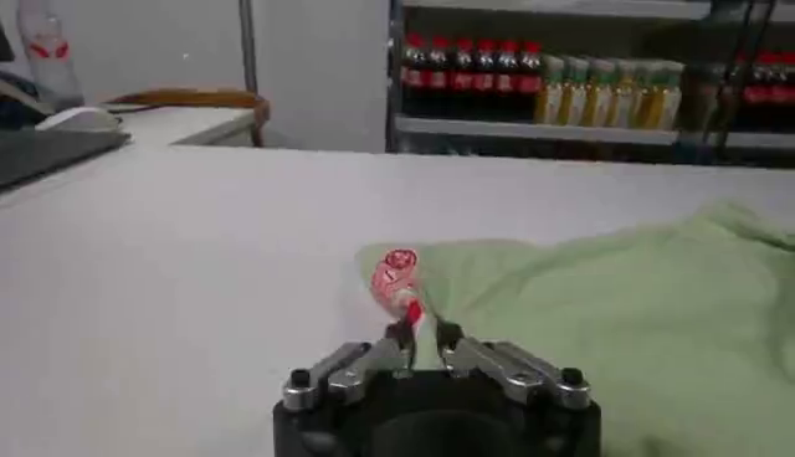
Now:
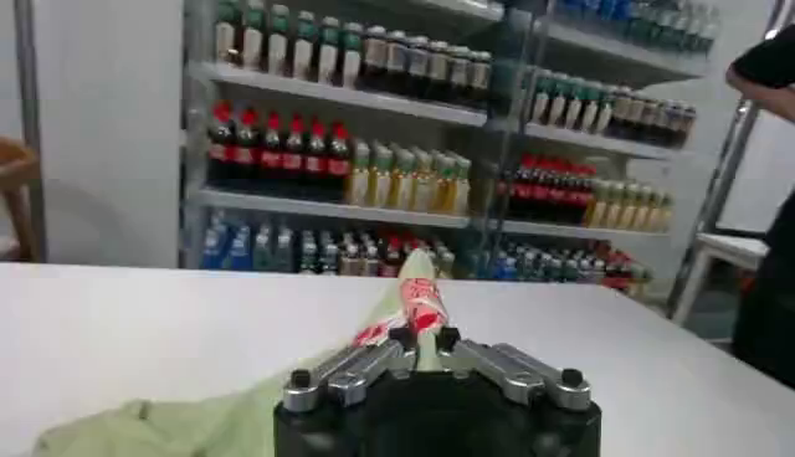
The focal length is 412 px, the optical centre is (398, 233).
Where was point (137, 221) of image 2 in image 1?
hidden
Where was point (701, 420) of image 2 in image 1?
out of view
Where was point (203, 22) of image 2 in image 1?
out of view
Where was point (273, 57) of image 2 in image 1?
out of view
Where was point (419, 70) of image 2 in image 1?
out of view
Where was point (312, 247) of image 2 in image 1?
hidden
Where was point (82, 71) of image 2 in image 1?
[285, 24]
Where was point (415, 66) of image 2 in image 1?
out of view
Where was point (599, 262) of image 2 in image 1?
out of view
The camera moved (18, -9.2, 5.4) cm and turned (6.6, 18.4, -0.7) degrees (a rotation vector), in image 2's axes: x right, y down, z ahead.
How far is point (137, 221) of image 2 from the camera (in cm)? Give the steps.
In image 1: hidden, so can't triangulate
Estimated depth ≈ 171.9 cm
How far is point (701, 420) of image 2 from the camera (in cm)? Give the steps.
In image 1: out of view, so can't triangulate
Estimated depth ≈ 42.9 cm
